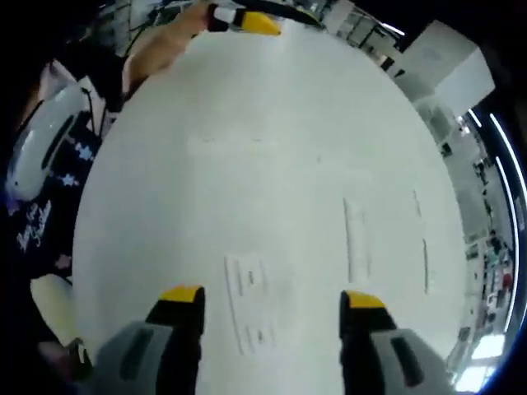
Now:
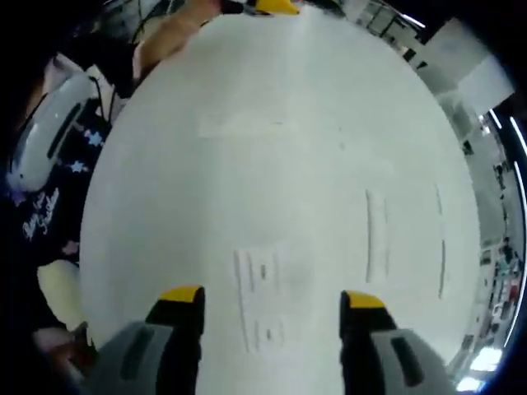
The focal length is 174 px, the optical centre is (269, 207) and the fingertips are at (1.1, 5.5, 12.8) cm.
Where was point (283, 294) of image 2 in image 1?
[270, 298]
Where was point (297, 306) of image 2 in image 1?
[284, 309]
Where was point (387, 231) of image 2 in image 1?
[366, 236]
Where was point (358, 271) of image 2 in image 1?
[340, 274]
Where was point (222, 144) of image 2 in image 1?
[207, 161]
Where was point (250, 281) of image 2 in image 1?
[239, 287]
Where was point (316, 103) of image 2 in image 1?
[295, 119]
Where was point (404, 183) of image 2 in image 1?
[381, 191]
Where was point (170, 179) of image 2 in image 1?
[159, 195]
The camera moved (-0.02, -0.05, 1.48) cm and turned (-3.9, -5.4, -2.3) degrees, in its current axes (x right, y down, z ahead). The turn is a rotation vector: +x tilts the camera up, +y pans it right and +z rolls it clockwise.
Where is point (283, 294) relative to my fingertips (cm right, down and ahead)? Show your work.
Match in image 1: (270, 298)
Lens distortion: too large to triangulate
Depth ≈ 13.6 cm
Right of the camera ≈ 1.2 cm
Down from the camera ≈ 7.6 cm
Offset = (right, down, depth) - fingertips = (1.2, 7.6, 13.6) - (1.1, 5.5, 12.8) = (0.1, 2.1, 0.8) cm
If I closed now, would that point be between the fingertips? no
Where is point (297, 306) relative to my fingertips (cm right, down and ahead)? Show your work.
Match in image 1: (284, 309)
Lens distortion: noticeable, but triangulation still works here
With the camera's turn undone = (284, 309) rotated by (3.9, 5.4, 2.3) degrees = (296, 296)
Disparity in y = 296 - 306 = -10 px
Pixels from centre = 296 - 207 = 89 px
Depth = (focal length * move down - pixels from centre * move ahead) / disparity = (174 * (-0.05) - 89 * 1.48) / (-10) = (-8.7 - 131.72) / (-10) = -140.42 / (-10) = 14.0 cm
Right of the camera ≈ 2.6 cm
Down from the camera ≈ 9.2 cm
Offset = (right, down, depth) - fingertips = (2.6, 9.2, 14.0) - (1.1, 5.5, 12.8) = (1.5, 3.7, 1.2) cm
If I closed now, would that point be between the fingertips? no
